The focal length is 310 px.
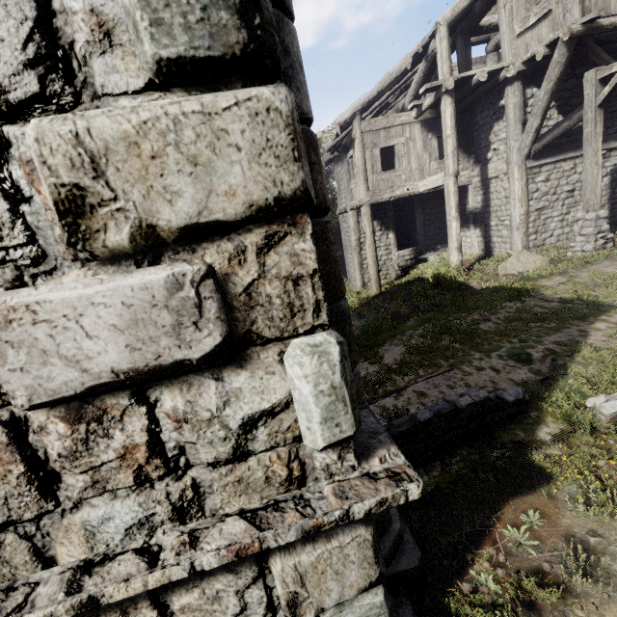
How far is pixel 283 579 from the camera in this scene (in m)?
1.88

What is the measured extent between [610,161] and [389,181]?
7.40 m

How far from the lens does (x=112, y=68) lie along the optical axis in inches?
50.1

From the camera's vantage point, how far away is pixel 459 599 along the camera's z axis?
266 cm

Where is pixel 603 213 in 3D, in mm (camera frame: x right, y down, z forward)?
(8227, -2652, 8617)

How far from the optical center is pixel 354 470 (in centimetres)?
191

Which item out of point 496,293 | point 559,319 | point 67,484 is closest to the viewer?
point 67,484

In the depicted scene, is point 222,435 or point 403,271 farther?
point 403,271

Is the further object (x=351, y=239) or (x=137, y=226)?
(x=351, y=239)

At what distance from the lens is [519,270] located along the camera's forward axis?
31.3 feet

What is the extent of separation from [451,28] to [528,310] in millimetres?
11051

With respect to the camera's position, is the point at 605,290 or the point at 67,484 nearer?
the point at 67,484

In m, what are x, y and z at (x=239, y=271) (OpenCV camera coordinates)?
(-0.34, -0.18, 1.53)

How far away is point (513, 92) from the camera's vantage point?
33.1ft

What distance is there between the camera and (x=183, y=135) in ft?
4.34

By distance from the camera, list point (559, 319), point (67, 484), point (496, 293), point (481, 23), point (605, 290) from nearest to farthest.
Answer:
1. point (67, 484)
2. point (559, 319)
3. point (605, 290)
4. point (496, 293)
5. point (481, 23)

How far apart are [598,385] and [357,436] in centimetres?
386

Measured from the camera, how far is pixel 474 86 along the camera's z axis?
1006 cm

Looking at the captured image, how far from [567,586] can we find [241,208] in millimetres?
3833

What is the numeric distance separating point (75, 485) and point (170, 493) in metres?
0.47

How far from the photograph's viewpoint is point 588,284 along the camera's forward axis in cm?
672

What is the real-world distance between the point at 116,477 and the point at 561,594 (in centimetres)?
349

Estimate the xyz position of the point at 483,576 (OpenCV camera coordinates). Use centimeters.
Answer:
(157, 241, 276)
